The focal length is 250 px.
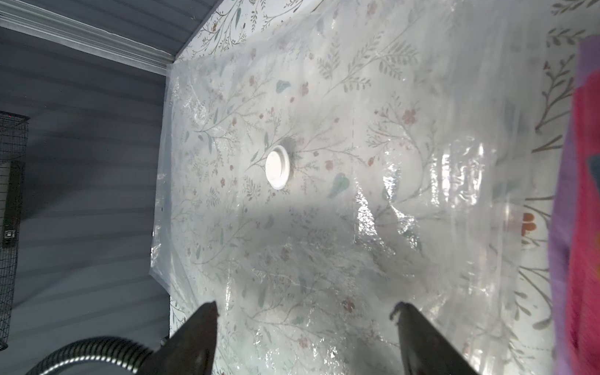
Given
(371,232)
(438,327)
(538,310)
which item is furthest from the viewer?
(371,232)

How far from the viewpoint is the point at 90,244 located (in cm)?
59.2

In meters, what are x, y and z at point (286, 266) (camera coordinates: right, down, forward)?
(-0.016, 0.094, 0.323)

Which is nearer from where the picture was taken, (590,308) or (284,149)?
(590,308)

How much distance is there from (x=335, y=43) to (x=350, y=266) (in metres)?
0.225

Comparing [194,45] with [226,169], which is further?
[194,45]

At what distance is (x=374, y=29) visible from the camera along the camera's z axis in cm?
23.1

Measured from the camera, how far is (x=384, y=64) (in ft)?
0.733

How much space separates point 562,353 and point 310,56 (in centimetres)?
31.6

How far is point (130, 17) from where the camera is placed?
56.1 centimetres

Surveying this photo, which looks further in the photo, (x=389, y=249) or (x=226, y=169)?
(x=226, y=169)

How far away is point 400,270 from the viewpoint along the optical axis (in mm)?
214

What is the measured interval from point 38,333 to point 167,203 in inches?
12.91

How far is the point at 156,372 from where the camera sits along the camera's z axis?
0.219ft

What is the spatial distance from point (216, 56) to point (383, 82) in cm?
37.7

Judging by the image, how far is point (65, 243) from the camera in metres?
0.564

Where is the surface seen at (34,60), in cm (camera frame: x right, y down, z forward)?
(-57.0, -25.6, 54.2)

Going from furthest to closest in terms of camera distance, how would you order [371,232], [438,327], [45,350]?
[45,350] → [371,232] → [438,327]

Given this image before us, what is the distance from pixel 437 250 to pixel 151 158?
0.725m

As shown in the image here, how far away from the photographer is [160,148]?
0.685 metres

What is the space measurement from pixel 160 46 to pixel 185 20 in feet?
0.480

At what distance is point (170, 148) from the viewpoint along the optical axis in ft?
2.180

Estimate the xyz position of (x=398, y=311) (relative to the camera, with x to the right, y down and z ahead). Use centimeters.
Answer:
(8.6, 10.0, 21.5)
